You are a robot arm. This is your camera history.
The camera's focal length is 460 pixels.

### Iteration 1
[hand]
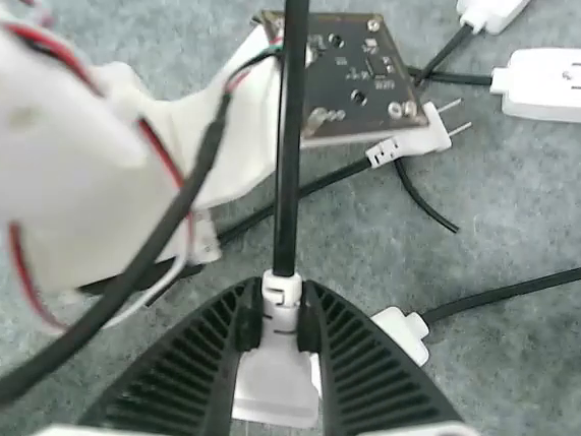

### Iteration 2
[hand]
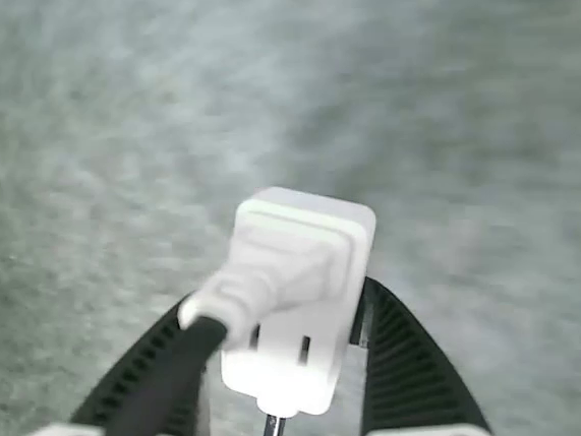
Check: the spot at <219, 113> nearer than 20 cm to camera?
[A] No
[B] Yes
[B] Yes
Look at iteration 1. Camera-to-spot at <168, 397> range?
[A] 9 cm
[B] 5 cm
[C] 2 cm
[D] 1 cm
[A] 9 cm
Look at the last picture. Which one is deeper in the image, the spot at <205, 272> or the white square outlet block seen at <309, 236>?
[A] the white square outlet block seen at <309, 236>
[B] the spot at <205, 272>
[B] the spot at <205, 272>
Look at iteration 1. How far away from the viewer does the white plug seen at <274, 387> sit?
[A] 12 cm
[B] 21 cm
[A] 12 cm
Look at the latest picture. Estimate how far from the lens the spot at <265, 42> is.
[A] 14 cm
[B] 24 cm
[A] 14 cm
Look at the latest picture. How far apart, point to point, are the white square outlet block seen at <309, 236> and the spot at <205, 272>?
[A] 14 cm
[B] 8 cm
[B] 8 cm
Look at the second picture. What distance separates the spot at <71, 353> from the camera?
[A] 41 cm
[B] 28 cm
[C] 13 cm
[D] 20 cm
[D] 20 cm
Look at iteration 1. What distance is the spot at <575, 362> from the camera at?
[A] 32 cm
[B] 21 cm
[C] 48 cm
[B] 21 cm
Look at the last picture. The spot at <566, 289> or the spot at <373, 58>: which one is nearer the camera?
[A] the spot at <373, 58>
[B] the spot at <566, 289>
[A] the spot at <373, 58>
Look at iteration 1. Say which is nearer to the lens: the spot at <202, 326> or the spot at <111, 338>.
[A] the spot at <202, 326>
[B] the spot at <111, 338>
[A] the spot at <202, 326>
